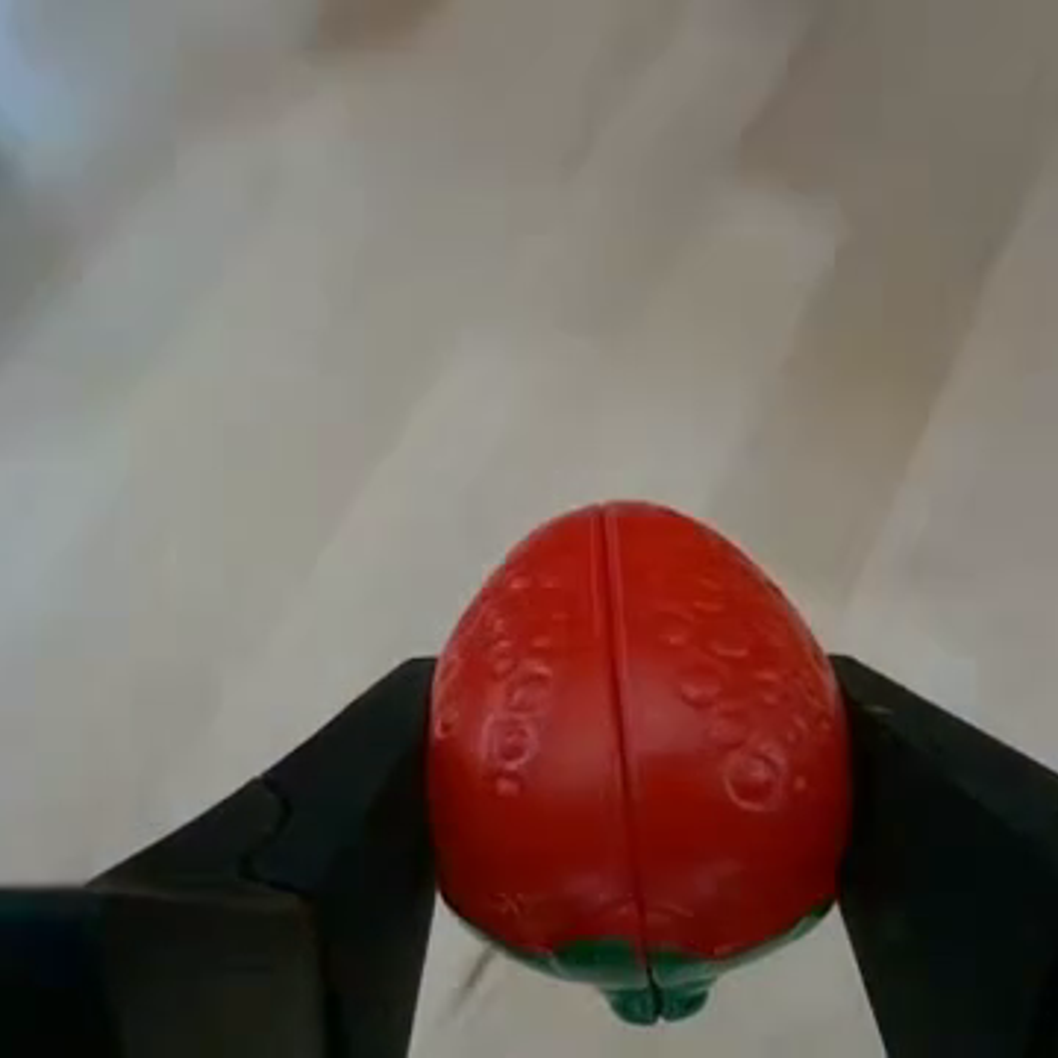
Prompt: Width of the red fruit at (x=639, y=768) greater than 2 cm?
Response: Yes.

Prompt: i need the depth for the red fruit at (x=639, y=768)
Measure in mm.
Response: 75

